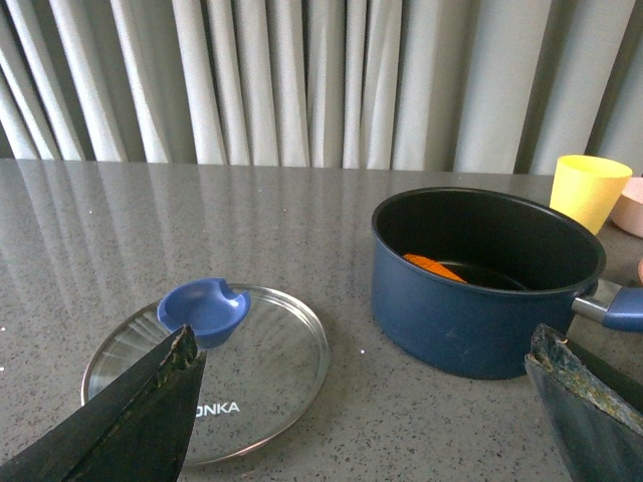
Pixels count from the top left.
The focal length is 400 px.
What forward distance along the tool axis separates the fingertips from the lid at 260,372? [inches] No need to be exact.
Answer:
5 inches from the fingertips.
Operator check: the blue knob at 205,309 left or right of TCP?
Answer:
That's left.
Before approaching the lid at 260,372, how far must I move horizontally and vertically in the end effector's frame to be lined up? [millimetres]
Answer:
The alignment correction needed for the lid at 260,372 in the gripper's frame is 52 millimetres to the left and 154 millimetres down.
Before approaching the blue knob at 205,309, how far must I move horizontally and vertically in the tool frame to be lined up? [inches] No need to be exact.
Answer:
Move 4 inches to the left and 4 inches down.
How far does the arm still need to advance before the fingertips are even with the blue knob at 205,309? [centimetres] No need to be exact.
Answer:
Close to 15 centimetres.
